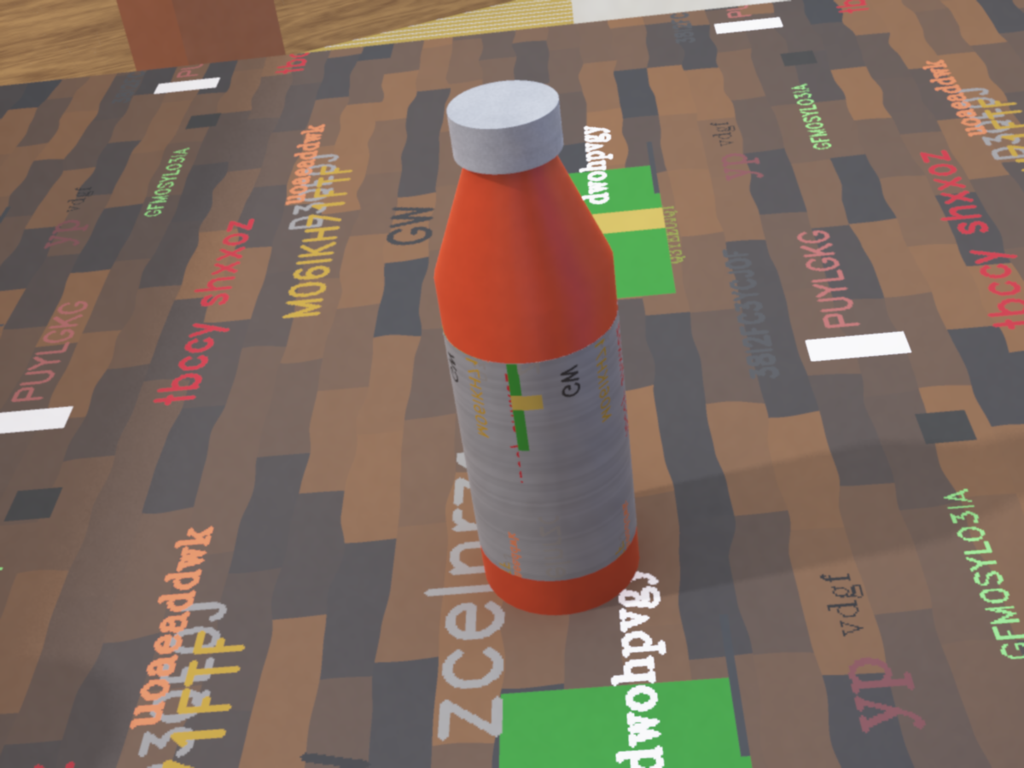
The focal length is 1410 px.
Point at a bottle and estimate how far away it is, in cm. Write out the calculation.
Pixel: (535, 358)
Opposite edges: (447, 356), (621, 339)
Size in pixels = sqrt((621 - 447)^2 + (356 - 339)^2) = 175 px
True size ≈ 5.0 cm
Depth = focal length * true size / size in pixels = 1410 * 5.0 / 175 = 40.3 cm
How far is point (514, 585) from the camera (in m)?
0.44
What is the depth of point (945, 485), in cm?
47.4
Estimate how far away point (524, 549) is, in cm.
43.2
